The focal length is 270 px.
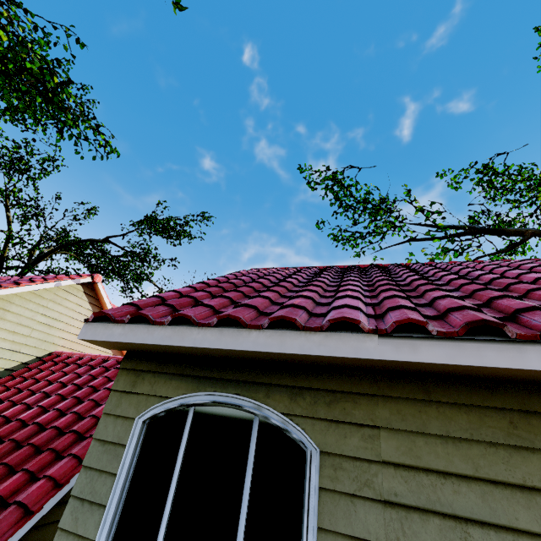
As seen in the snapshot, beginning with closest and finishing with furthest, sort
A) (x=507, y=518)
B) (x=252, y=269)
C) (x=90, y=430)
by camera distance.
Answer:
(x=507, y=518) → (x=90, y=430) → (x=252, y=269)

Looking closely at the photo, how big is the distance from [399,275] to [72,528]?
5398 millimetres

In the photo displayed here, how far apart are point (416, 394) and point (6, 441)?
7634mm

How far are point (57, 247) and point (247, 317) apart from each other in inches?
920

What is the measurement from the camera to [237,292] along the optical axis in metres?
3.98

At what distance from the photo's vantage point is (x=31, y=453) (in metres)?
5.04

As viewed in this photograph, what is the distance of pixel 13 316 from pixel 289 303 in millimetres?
9555

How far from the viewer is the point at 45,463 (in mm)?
4766

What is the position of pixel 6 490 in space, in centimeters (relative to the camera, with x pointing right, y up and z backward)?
(-418, -349, -429)

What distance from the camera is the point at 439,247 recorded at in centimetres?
996

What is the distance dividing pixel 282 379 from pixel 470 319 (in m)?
1.73

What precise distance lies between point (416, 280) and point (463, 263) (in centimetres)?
312

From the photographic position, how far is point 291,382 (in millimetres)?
2705

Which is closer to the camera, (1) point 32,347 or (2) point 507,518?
(2) point 507,518

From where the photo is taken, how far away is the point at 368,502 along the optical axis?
6.91 feet

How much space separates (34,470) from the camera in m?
4.62

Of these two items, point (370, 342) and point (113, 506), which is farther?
point (113, 506)

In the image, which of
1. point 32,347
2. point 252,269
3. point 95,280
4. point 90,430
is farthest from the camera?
point 95,280

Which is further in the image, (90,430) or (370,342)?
(90,430)

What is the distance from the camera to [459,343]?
2049 millimetres

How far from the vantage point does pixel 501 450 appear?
2041 millimetres

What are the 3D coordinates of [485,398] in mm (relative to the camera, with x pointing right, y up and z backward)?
(1761, -1049, -2215)

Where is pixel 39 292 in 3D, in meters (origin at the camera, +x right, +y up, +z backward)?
(-7.56, -0.73, -8.84)
